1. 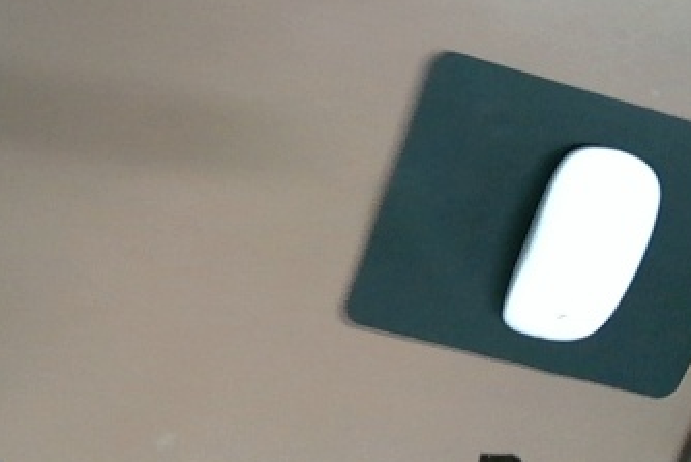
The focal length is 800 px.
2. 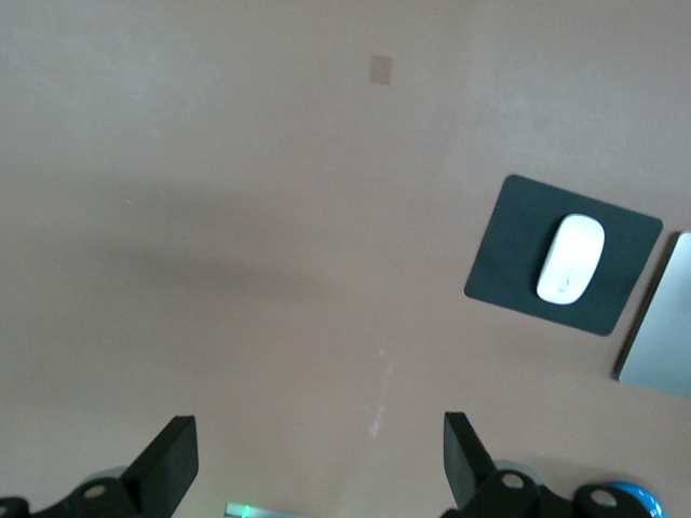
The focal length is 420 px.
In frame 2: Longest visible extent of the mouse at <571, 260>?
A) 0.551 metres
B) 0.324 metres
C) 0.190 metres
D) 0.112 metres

D) 0.112 metres

